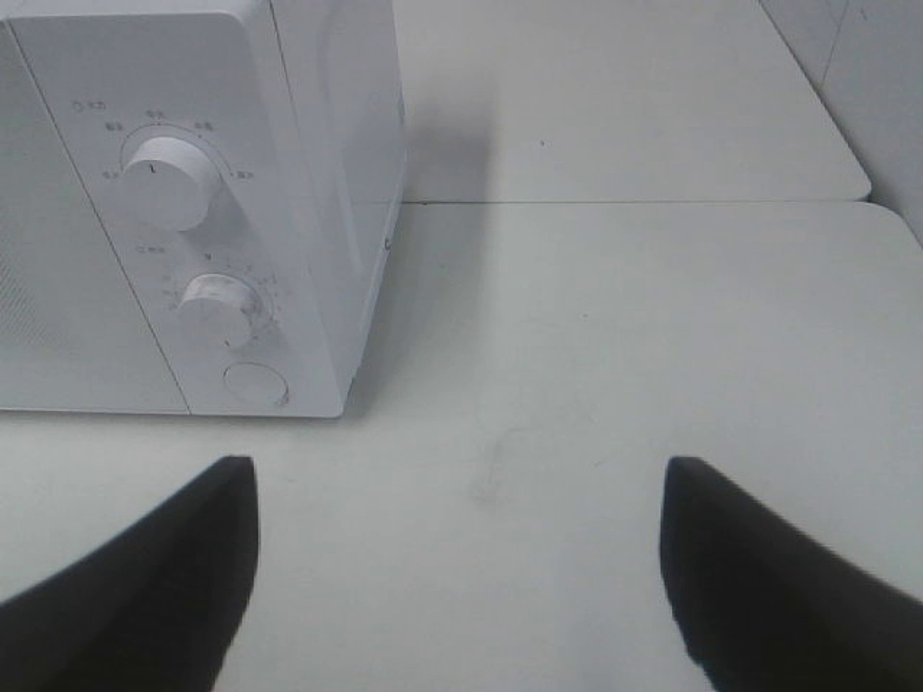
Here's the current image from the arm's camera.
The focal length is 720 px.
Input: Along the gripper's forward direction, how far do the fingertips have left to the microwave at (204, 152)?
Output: The forward offset of the microwave from the gripper's fingertips along the approach axis is 21.1 cm.
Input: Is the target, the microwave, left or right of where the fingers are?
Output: The microwave lies to the gripper's left.
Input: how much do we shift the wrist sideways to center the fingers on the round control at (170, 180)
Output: I need to move sideways to line up with the round control at (170, 180), and the move is 11.6 cm to the left.
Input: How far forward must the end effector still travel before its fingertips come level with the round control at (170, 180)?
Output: Moving straight along its axis, the tool tip reaches the level of the round control at (170, 180) after 20.0 cm.
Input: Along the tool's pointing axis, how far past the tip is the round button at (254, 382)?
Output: To be level with the round button at (254, 382), the gripper must still advance 26.9 cm.
